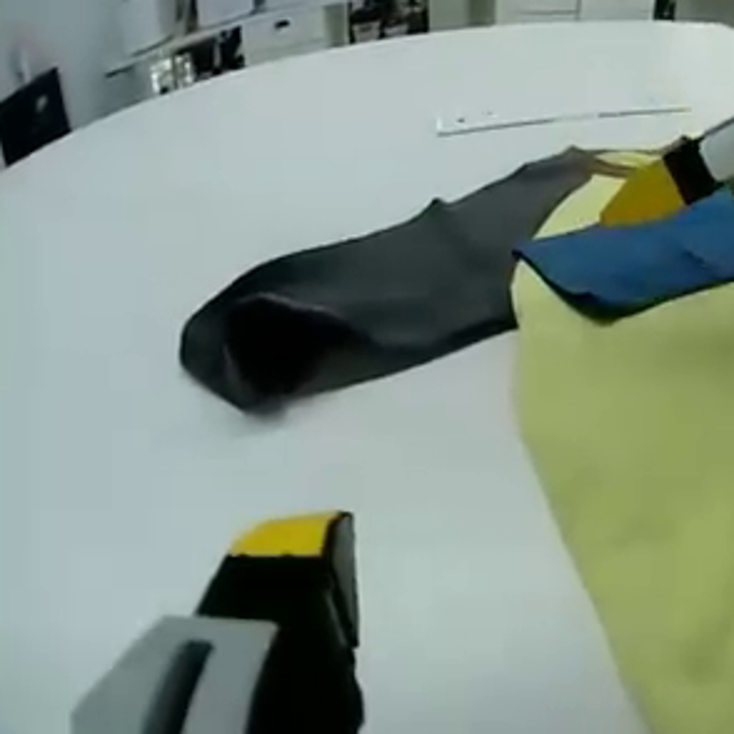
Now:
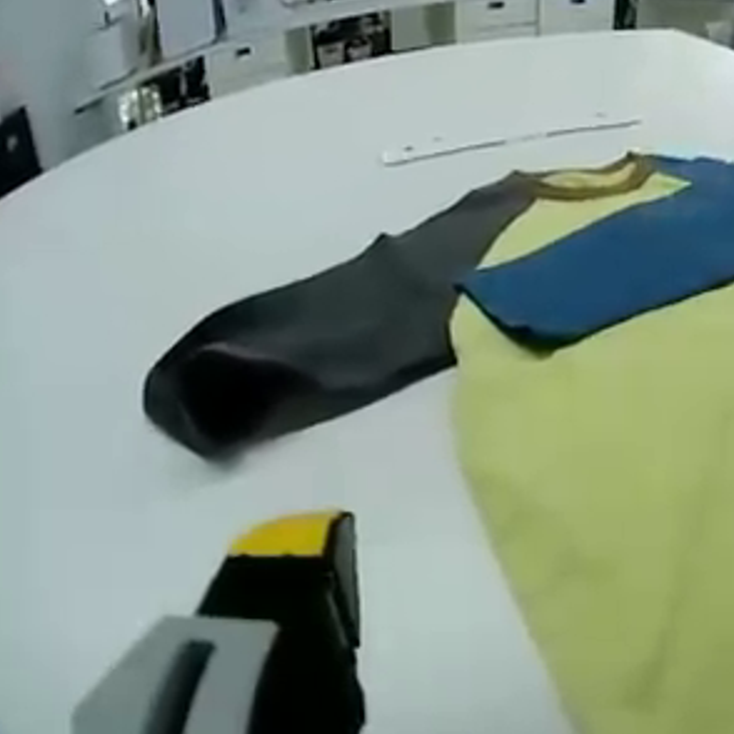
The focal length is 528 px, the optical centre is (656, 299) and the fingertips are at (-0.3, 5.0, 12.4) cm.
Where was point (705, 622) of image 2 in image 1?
out of view
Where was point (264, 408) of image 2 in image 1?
[313, 361]
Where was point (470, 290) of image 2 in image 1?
[529, 258]
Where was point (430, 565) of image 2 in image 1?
[487, 529]
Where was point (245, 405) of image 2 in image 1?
[294, 357]
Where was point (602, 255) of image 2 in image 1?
[660, 232]
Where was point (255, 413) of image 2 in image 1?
[304, 366]
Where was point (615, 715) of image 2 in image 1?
[673, 683]
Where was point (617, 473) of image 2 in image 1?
[679, 442]
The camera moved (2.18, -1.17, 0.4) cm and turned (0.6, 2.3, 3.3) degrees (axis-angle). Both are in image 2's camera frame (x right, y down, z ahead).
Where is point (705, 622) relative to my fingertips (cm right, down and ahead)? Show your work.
Match in image 1: out of view, so can't triangulate
Depth by eye: about 17.4 cm
Right of the camera: about 1.9 cm
Down from the camera: about 12.4 cm
From the fingertips = (right, down, depth) - fingertips = (1.9, 12.4, 17.4) - (-0.3, 5.0, 12.4) = (2.2, 7.4, 5.0) cm
If I closed now, would that point be between the fingertips? no
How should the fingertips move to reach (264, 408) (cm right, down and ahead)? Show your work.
Match in image 1: (313, 361)
Lens distortion: too large to triangulate
Depth by eye: about 21.6 cm
Right of the camera: about -20.5 cm
Down from the camera: about 5.7 cm
From the fingertips = (right, down, depth) - fingertips = (-20.5, 5.7, 21.6) - (-0.3, 5.0, 12.4) = (-20.2, 0.7, 9.2) cm
If I closed now, would that point be between the fingertips? no
